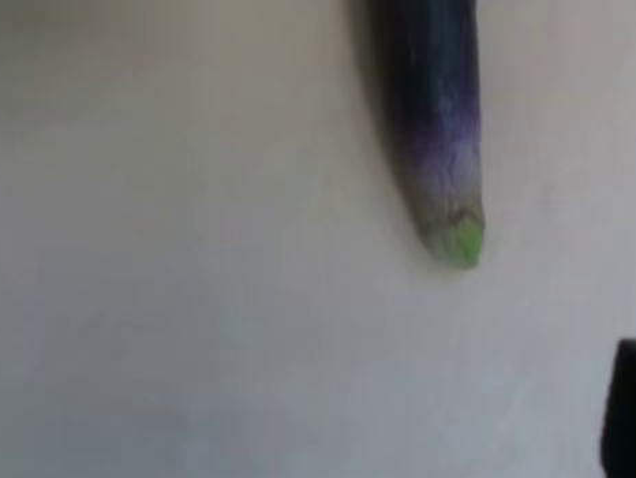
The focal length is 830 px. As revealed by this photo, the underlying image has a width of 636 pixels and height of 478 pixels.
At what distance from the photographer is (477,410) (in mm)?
388

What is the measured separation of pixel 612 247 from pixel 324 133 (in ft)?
0.47

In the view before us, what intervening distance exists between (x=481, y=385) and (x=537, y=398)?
2.7 centimetres

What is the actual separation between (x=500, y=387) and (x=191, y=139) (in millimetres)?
180

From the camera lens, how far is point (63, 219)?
1.179 ft

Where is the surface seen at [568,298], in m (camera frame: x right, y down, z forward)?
(0.115, 0.027, 0.388)

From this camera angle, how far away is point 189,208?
14.37 inches

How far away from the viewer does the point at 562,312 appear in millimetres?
388

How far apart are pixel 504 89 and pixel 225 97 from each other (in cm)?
12.5

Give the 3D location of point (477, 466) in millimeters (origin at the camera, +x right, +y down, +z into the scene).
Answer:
(73, 105, 391)

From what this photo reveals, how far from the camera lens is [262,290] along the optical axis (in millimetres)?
371

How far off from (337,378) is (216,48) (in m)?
0.16

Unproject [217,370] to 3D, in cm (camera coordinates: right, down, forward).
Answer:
(-4.5, 5.8, 37.3)

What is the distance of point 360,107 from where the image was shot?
37.0 cm

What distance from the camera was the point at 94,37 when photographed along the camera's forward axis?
0.35m

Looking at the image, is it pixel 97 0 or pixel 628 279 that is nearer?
pixel 97 0

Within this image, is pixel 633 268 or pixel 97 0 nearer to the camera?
pixel 97 0

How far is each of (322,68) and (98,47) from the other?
0.315 feet

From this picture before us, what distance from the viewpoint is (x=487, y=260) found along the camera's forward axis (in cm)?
38.2

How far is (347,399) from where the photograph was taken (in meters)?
0.38
